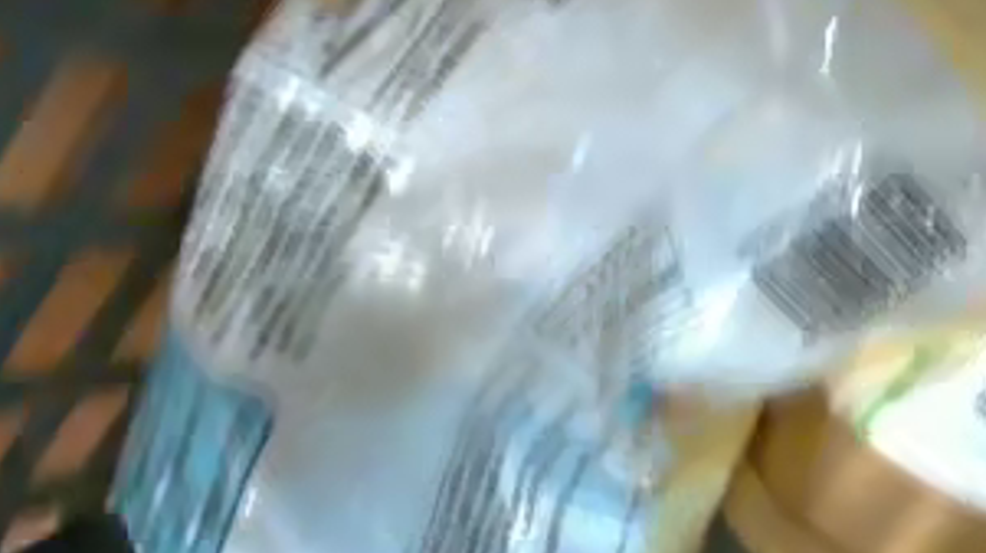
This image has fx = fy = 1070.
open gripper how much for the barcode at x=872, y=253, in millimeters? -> around 15 mm
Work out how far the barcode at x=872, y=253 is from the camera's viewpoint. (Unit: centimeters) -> around 14.4 cm
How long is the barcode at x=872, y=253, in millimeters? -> around 25 mm
